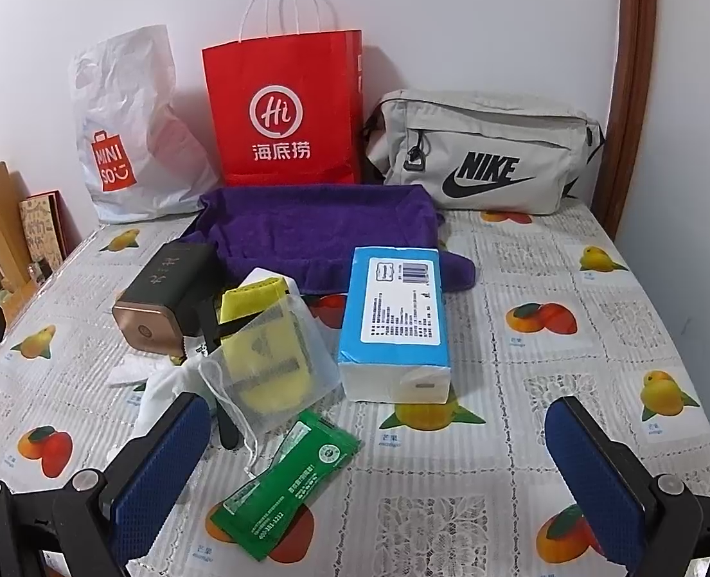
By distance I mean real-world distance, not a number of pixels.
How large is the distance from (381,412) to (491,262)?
0.26 meters

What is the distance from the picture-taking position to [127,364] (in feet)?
1.21

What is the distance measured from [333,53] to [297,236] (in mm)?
271

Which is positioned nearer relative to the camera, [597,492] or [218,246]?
[597,492]

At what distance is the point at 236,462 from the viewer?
0.29 meters

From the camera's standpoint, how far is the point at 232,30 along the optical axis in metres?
0.58

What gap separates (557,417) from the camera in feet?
0.31

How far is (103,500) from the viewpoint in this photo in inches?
2.38

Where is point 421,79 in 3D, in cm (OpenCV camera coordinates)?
(11.3, -36.6, 61.7)

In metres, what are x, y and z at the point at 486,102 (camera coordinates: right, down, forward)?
(0.200, -0.289, 0.543)

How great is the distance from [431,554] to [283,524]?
4.21 inches

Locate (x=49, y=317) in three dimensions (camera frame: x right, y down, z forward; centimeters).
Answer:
(-43.7, 4.2, 44.0)

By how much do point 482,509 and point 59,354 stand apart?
485 millimetres

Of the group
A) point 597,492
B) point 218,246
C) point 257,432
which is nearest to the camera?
point 597,492

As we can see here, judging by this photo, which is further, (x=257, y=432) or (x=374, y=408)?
(x=374, y=408)

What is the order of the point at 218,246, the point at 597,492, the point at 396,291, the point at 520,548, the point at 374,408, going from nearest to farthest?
the point at 597,492
the point at 520,548
the point at 374,408
the point at 396,291
the point at 218,246

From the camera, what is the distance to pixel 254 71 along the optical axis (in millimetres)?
516

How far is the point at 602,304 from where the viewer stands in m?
0.41

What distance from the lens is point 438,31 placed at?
22.06 inches

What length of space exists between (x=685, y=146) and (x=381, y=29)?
545mm

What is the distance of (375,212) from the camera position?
592mm

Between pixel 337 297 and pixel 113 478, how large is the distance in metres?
0.39

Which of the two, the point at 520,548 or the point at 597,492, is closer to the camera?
the point at 597,492
